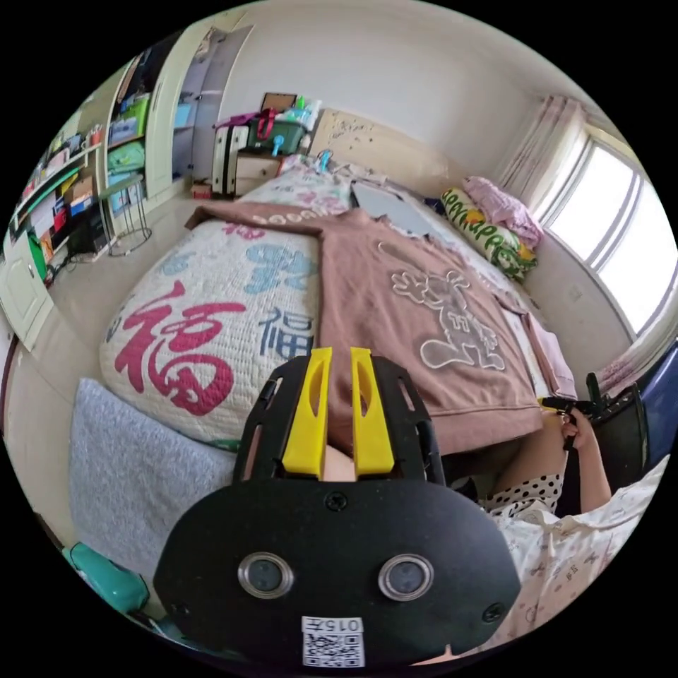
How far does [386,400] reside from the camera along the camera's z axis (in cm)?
8.4

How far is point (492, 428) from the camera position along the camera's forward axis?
318mm

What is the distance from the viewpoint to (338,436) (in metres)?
0.26

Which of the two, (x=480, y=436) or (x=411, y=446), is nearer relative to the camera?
(x=411, y=446)

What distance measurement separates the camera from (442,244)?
2.688ft

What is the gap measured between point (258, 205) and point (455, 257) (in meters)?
0.86

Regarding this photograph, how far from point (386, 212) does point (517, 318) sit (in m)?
0.88

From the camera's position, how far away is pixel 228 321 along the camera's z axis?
11.05 inches

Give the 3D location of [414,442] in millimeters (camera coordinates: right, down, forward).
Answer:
(28, 36, 67)

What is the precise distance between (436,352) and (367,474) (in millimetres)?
379

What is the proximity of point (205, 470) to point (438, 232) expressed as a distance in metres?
1.46

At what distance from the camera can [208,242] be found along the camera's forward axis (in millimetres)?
383

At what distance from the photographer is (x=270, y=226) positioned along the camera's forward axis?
49.1 cm

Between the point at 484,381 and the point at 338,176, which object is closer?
the point at 484,381

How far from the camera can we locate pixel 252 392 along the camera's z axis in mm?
262

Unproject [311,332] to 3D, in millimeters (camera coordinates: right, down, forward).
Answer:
(-48, -23, 328)

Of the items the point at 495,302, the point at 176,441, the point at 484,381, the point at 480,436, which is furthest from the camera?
the point at 495,302

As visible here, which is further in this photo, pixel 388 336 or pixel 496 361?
pixel 496 361

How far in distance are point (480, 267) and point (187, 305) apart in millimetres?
1440

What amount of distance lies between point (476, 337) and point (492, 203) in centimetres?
168.4

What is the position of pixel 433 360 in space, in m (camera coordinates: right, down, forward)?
(0.185, 0.029, 0.371)

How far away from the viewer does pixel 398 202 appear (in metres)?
1.26

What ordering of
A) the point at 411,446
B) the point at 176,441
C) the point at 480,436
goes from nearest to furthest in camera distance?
1. the point at 411,446
2. the point at 176,441
3. the point at 480,436
